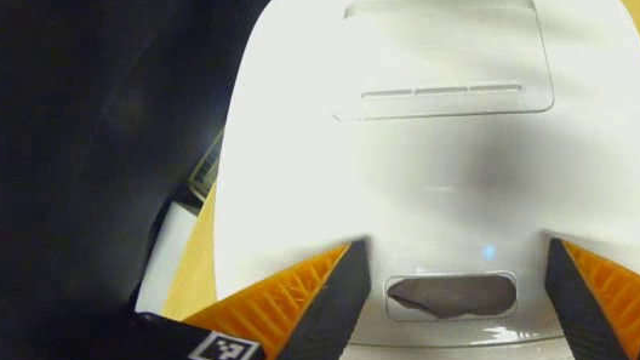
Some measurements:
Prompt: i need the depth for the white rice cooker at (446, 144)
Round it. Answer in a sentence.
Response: The photo places the white rice cooker at (446, 144) at a depth of 17 cm.

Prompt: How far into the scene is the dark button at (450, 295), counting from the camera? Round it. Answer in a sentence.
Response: The dark button at (450, 295) sits 15 cm from the camera.

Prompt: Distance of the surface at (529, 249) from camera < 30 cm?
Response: yes

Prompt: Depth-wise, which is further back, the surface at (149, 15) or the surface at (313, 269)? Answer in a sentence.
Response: In this photo, of the surface at (149, 15) and the surface at (313, 269), the more distant one is the surface at (149, 15).

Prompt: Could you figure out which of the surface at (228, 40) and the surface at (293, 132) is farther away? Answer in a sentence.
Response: For the surface at (228, 40) versus the surface at (293, 132), the deeper object is the surface at (228, 40).

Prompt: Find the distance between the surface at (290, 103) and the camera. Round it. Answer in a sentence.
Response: The range from the camera to the surface at (290, 103) is 20 cm.

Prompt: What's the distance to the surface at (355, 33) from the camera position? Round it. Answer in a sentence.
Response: From the lens, the surface at (355, 33) is about 20 cm away.

